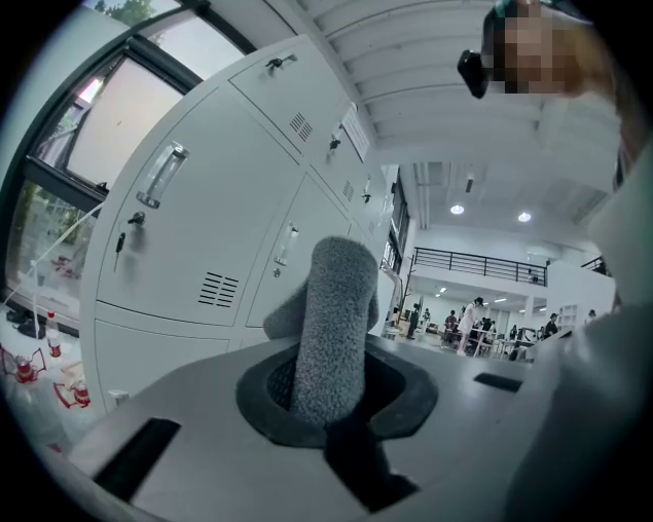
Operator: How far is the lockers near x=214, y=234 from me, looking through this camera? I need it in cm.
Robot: 24.4 cm
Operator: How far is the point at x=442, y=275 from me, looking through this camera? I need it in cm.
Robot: 493.2 cm
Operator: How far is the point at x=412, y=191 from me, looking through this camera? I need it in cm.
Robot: 424.4 cm
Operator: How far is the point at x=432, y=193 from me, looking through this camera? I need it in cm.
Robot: 411.8 cm
